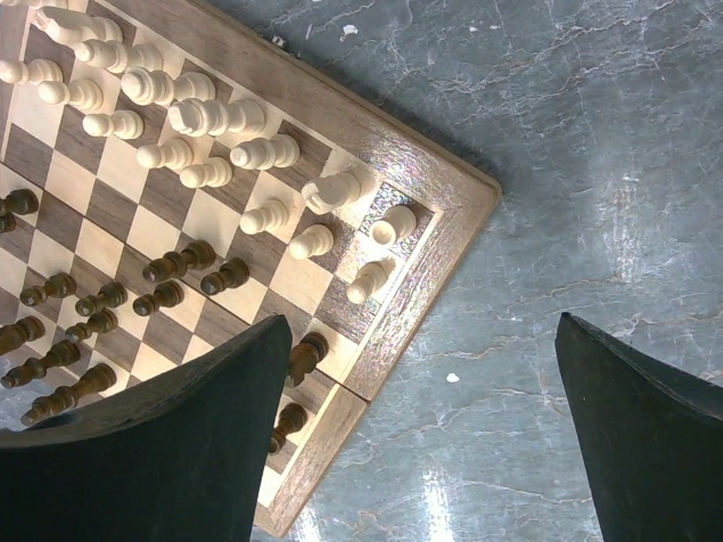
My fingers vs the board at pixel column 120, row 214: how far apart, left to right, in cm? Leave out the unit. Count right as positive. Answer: -18.0
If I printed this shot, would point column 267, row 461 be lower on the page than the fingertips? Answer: yes
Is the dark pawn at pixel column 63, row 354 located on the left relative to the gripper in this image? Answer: yes
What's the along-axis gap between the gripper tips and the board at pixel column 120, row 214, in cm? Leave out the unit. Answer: 12.9
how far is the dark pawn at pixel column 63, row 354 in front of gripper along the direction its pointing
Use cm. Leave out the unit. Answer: 8.2
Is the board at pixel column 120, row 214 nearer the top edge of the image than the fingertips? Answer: yes
